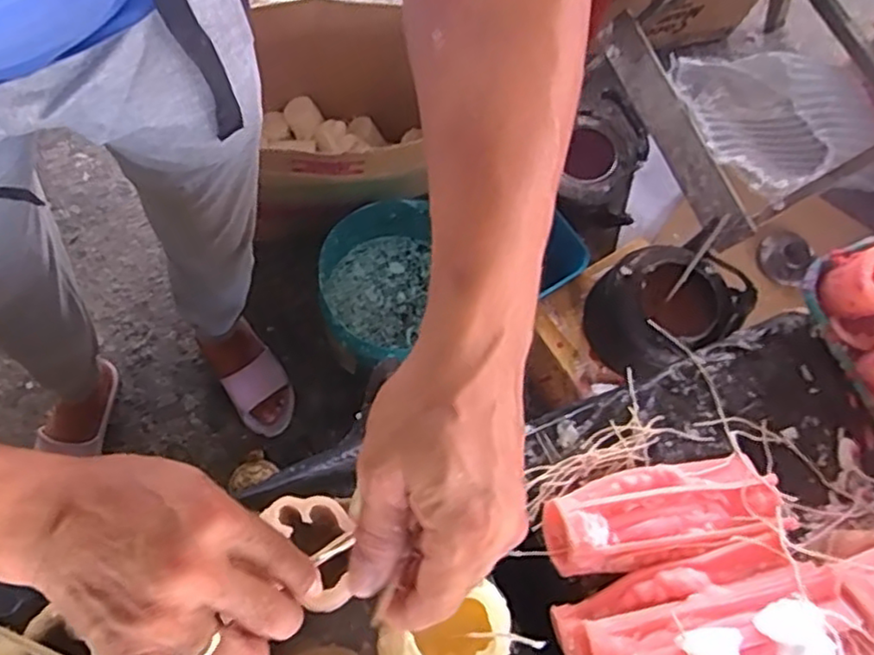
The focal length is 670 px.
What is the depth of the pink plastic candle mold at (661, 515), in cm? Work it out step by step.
Endpoints: (543, 541), (777, 482)
Real span: about 16.7 cm
Span in pixels = sqrt((777 - 543)^2 + (541 - 482)^2) = 241 px
Depth = focal length * real span / span in pixels = 670 * 16.7 / 241 = 46.4 cm
